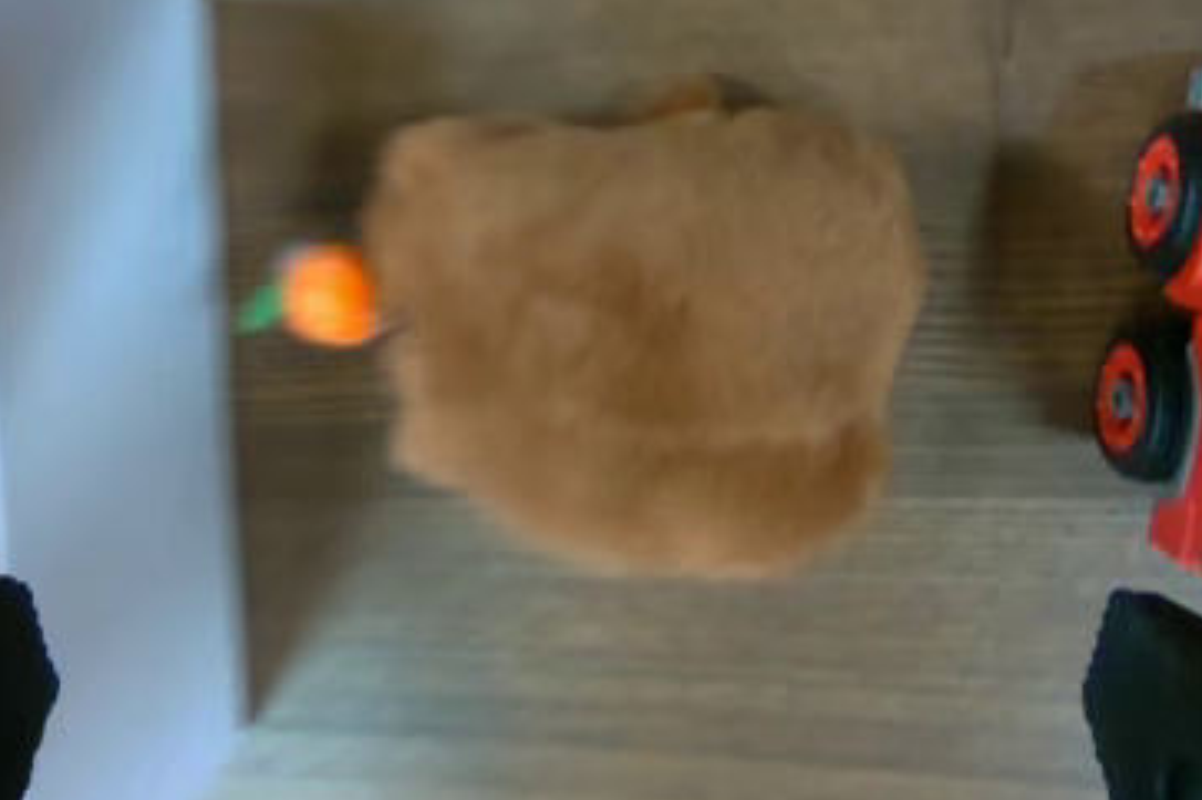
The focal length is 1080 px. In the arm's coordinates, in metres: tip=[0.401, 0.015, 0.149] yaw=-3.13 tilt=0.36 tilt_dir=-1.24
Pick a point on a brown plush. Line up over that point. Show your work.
Brown plush: pixel (652, 277)
Where the gripper would land: (648, 331)
Gap right in the picture ~ 0.003 m
Gap up in the picture ~ 0.020 m
Picture right, in the arm's axes = (cos(yaw), sin(yaw)) = (cos(-3.13), sin(-3.13)) = (-1.000, -0.012)
Picture up, in the arm's axes = (-sin(yaw), cos(yaw)) = (0.012, -1.000)
Move = gap right * picture right + gap up * picture up = 0.003 * (-1.000, -0.012) + 0.020 * (0.012, -1.000) = (-0.003, -0.020) m
Goal = tip + move = (0.401, 0.015) + (-0.003, -0.020) = (0.398, -0.005) m
Distance to move = sqrt((-0.003)**2 + (-0.020)**2) = 0.02022 m
Lined up to begin with (within 0.02 m)? 0.02022 >= 0.02, so no
